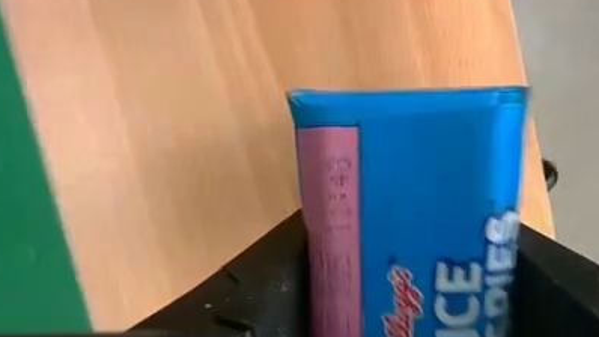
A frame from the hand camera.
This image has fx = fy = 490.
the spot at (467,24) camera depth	8.0 in
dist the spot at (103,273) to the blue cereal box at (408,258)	6.1 in
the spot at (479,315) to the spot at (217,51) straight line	5.9 in
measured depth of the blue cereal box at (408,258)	3.1 in
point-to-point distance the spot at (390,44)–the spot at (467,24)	1.4 in
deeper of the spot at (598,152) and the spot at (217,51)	The spot at (598,152)
